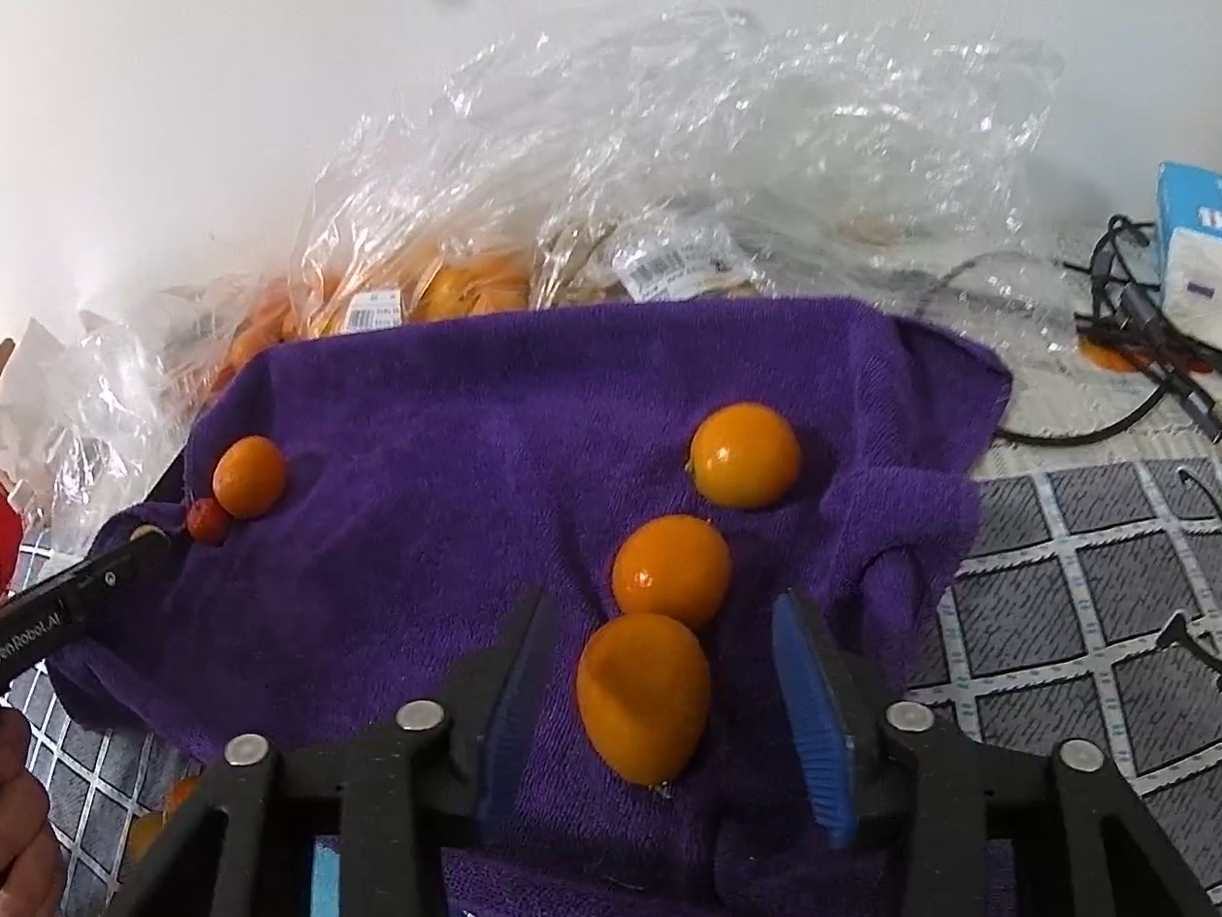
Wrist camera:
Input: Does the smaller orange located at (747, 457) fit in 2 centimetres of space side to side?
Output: no
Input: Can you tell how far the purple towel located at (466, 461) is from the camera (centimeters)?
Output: 23
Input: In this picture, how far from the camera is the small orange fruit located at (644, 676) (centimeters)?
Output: 13
